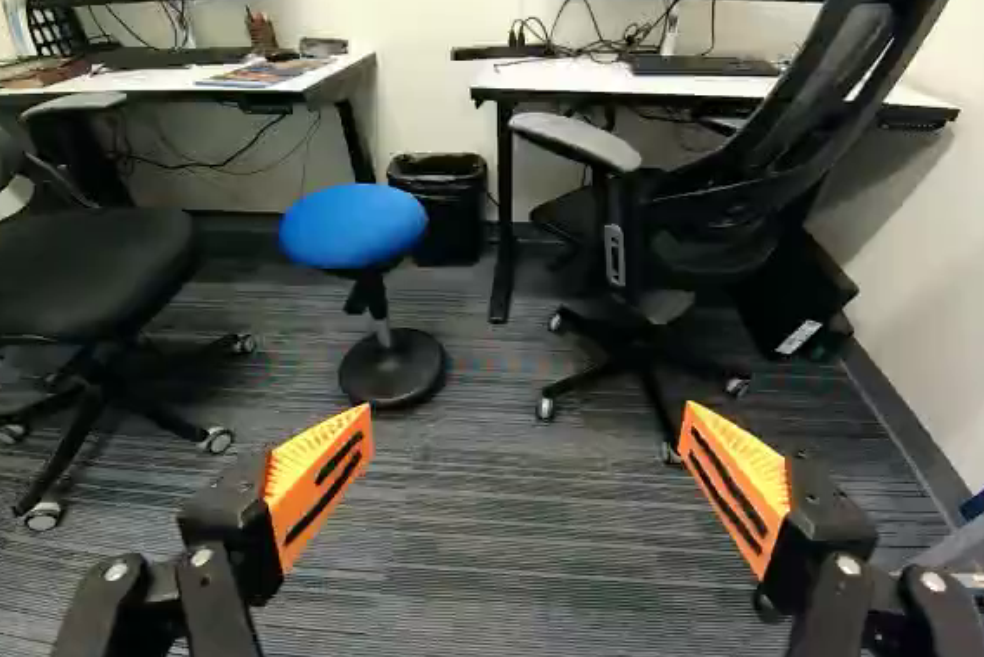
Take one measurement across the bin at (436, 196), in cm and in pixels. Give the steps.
Physical size ~ 46.4 cm
Opposite edges: (436, 153), (436, 266)
Size in the image = 266 - 153 = 113 px
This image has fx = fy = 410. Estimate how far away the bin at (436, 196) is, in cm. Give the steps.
Distance = focal length * physical size / size in the image = 410 * 46.4 / 113 = 168.4 cm
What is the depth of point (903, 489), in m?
1.038
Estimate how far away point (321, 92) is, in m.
1.161
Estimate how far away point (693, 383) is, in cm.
132.1
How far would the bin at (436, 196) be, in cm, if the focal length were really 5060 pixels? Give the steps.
Distance = focal length * physical size / size in the image = 5060 * 46.4 / 113 = 2077.7 cm
